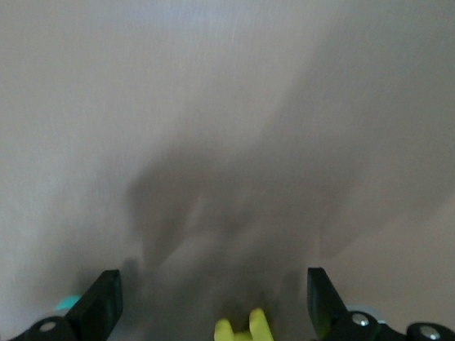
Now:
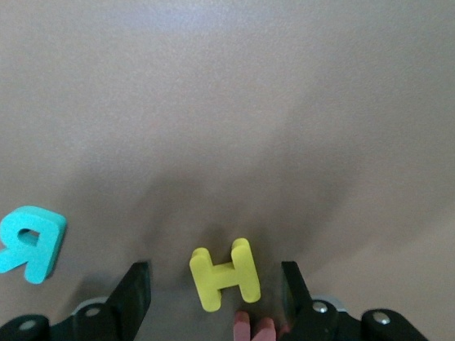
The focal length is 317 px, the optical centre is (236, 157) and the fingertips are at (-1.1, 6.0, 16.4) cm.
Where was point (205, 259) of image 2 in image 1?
[227, 333]
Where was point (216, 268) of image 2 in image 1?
[237, 339]
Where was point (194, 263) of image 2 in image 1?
[218, 337]
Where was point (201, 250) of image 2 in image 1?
[223, 325]
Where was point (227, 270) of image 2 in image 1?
out of view
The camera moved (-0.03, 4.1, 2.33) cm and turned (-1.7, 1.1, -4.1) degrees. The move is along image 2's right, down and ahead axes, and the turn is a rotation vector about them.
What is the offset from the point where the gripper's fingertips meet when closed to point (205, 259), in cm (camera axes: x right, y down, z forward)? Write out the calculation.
Same point in image 1: (227, 333)
Lens distortion: small
With the camera's turn undone = (227, 333) rotated by (1.7, -1.1, 4.1) degrees = (209, 320)
Shift in y = 320 - 259 = 61 px
Pixels from centre = 320 - 157 = 163 px
Depth = (focal length × move down - pixels from centre × move ahead) / shift = (317 × 4.1 - 163 × 2.33) / 61 = (1299.7 - 379.79) / 61 = 919.91 / 61 = 15.1 cm
Right of the camera = (x - centre x) × depth / focal length = (205 - 236) × 15.1 / 317 = -1.5 cm
Down from the camera = (y - centre y) × depth / focal length = (259 - 157) × 15.1 / 317 = 4.9 cm
From the fingertips = (right, down, depth) - fingertips = (-1.5, 4.9, 15.1) - (-1.1, 6.0, 16.4) = (-0.4, -1.1, -1.3) cm
Between the fingers? maybe
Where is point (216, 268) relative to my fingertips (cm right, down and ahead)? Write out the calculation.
Same point in image 1: (237, 339)
Lens distortion: small
With the camera's turn undone = (237, 339) rotated by (1.7, -1.1, 4.1) degrees = (218, 326)
Shift in y = 326 - 268 = 58 px
Pixels from centre = 326 - 157 = 169 px
Depth = (focal length × move down - pixels from centre × move ahead) / shift = (317 × 4.1 - 169 × 2.33) / 58 = (1299.7 - 393.77) / 58 = 905.93 / 58 = 15.6 cm
Right of the camera = (x - centre x) × depth / focal length = (216 - 236) × 15.6 / 317 = -1.0 cm
Down from the camera = (y - centre y) × depth / focal length = (268 - 157) × 15.6 / 317 = 5.5 cm
From the fingertips = (right, down, depth) - fingertips = (-1.0, 5.5, 15.6) - (-1.1, 6.0, 16.4) = (0.1, -0.5, -0.8) cm
Between the fingers? yes
